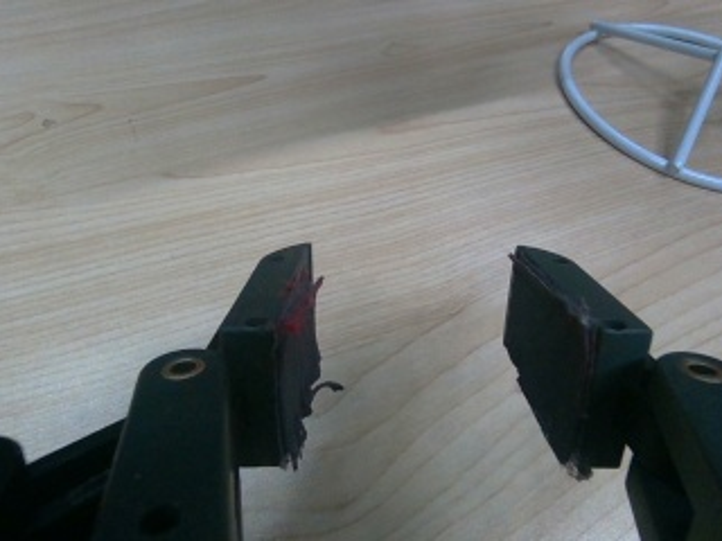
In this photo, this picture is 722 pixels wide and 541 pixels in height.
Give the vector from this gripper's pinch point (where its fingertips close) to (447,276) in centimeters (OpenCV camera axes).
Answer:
(1.9, 0.0, 5.8)

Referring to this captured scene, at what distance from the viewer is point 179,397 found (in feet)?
0.215

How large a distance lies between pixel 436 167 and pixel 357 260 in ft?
0.195

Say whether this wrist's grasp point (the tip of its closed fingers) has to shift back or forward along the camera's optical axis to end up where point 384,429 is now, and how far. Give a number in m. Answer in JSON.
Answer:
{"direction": "forward", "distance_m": 0.025}

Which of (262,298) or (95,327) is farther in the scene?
(95,327)

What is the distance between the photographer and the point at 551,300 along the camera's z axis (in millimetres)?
86

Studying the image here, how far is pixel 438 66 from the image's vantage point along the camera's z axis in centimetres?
24.7

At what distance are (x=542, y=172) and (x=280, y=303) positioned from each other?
16.1 cm

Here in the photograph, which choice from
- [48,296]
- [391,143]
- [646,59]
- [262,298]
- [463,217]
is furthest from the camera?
[646,59]

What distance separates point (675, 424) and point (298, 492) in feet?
0.303

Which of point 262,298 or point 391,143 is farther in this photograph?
point 391,143

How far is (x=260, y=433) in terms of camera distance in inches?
3.07

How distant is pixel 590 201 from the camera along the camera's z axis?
7.78 inches

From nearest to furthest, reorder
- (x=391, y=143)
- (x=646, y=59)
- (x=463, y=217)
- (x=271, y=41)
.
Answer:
(x=463, y=217)
(x=391, y=143)
(x=271, y=41)
(x=646, y=59)

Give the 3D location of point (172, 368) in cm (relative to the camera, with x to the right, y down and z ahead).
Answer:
(-2.8, 1.4, 7.2)

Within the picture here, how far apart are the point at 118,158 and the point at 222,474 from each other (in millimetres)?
171

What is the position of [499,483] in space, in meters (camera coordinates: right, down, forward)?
(0.037, 0.057, 0.130)

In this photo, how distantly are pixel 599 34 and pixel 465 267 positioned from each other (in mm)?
194

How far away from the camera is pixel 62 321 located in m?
0.148

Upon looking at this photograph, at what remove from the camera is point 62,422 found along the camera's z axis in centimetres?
13.1

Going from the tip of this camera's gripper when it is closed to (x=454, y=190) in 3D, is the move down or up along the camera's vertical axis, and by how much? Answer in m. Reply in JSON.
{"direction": "up", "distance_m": 0.034}

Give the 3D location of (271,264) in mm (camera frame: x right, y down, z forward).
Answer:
(-17, -1, 95)

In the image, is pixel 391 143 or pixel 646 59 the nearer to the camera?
pixel 391 143

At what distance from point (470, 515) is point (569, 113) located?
0.189 metres

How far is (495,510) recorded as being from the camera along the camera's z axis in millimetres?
126

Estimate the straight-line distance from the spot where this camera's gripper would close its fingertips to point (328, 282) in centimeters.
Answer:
5.7

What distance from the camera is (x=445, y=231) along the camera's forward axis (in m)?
0.182
